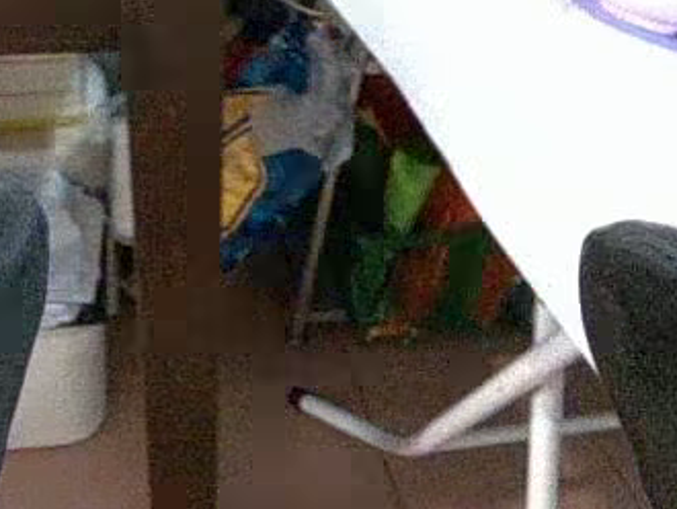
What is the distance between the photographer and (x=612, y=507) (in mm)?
1027

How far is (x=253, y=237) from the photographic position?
90.8 cm

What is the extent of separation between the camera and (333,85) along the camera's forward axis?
35.00 inches

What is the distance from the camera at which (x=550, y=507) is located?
698mm

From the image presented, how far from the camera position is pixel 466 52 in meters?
0.298

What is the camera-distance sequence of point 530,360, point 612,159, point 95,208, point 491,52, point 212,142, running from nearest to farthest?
point 612,159, point 491,52, point 212,142, point 530,360, point 95,208

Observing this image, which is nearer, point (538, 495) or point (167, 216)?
point (167, 216)

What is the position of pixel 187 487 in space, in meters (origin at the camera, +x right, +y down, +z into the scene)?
(-0.140, 0.215, 0.779)

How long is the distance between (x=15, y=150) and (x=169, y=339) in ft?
1.560

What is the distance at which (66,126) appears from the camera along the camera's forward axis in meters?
1.041

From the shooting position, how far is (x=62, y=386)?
92.7 centimetres

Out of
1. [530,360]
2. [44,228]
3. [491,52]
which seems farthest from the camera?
[530,360]

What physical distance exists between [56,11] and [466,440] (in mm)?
622

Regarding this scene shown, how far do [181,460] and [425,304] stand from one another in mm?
470

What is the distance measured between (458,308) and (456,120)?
0.877m

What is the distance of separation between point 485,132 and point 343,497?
2.579ft

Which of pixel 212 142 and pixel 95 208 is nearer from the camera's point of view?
pixel 212 142

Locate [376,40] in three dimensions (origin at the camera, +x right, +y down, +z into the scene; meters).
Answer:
(0.018, -0.100, 0.384)

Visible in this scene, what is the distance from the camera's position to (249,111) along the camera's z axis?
847mm

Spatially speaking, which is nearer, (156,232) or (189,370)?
(156,232)

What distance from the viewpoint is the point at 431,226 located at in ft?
3.467

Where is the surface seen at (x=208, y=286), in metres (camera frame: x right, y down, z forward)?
(-0.097, 0.023, 0.620)

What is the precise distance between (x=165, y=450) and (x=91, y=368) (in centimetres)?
24.0
